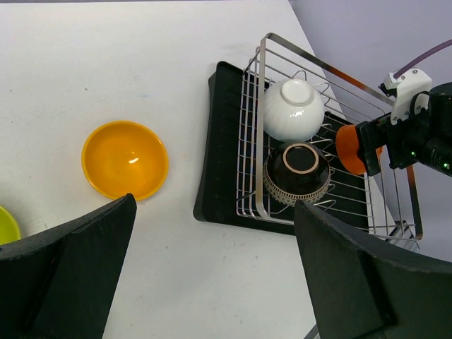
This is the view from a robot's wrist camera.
**Question:** If the gripper heads right from where it is now, is it moving toward the white bowl near (294, 112)?
**Answer:** Yes

**Question:** To reach the yellow-orange bowl near (124, 158), does the white bowl near (294, 112) need to go left or right, judging by the image?
**Answer:** left

